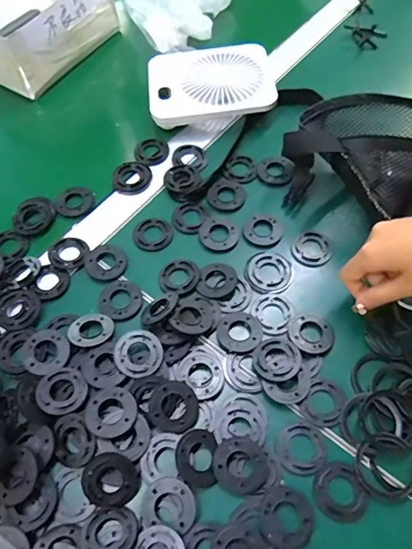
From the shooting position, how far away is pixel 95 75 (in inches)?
28.30

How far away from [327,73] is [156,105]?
0.32 m

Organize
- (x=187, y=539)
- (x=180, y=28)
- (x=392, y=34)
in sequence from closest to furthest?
(x=187, y=539)
(x=180, y=28)
(x=392, y=34)

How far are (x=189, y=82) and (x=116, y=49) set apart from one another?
0.725 feet

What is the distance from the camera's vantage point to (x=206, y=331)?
42.9cm

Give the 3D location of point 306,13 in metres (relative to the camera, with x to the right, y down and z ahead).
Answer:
(0.209, -0.544, 0.916)

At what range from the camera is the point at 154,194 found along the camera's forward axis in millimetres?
525

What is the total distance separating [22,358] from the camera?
418 millimetres

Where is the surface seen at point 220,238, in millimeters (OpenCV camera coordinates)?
(16, -40, 490)

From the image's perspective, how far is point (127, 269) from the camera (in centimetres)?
47.7

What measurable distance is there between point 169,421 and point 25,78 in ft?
1.61

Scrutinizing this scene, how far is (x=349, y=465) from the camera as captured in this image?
0.37 metres

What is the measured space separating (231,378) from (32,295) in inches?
8.82

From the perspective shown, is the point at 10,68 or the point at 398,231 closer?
the point at 398,231

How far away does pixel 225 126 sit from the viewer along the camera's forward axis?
0.58 meters

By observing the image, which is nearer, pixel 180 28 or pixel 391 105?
pixel 391 105

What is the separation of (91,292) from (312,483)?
27.9 centimetres

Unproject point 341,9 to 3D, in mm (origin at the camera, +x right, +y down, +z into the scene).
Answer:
(222, -433, 720)

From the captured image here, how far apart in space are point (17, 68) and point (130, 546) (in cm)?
56.8

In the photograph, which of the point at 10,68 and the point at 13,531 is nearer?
the point at 13,531

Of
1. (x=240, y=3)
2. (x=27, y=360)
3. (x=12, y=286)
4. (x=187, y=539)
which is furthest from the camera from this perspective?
(x=240, y=3)

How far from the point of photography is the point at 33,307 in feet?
1.48

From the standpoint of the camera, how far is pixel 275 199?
519 mm
